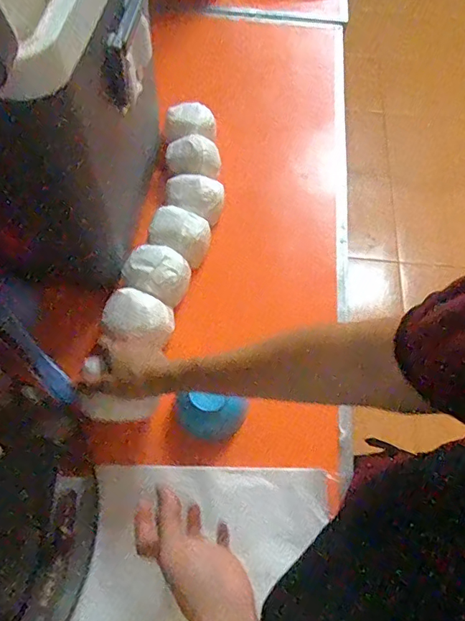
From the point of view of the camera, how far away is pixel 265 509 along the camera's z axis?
0.510 metres

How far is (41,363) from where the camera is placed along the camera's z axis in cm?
55.5

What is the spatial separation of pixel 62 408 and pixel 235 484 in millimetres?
217

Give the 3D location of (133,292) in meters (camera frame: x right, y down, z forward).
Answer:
(-0.124, -0.023, 0.583)

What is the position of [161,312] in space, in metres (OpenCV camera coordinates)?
(-0.091, 0.002, 0.593)

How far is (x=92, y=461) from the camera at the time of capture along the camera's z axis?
527mm

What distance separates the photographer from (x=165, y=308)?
1.968 feet

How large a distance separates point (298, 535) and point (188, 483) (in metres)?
0.131

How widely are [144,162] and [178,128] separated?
0.147m

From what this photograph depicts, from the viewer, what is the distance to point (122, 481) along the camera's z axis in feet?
1.725

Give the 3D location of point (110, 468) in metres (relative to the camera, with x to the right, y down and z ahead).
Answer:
(-0.139, 0.181, 0.530)

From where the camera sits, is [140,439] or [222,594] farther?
[140,439]

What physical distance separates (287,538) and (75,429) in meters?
0.266

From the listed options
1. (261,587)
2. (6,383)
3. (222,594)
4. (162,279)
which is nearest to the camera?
(222,594)

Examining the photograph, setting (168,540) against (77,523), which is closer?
(168,540)

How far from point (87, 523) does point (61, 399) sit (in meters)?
0.140

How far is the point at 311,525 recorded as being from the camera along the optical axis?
0.499 m

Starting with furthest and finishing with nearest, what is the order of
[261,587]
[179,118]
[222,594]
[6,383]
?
[179,118]
[6,383]
[261,587]
[222,594]

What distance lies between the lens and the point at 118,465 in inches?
21.05

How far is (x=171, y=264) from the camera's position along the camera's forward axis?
613mm

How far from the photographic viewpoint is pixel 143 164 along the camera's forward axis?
0.632 metres

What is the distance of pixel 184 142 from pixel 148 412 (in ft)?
1.321

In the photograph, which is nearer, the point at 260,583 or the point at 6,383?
the point at 260,583
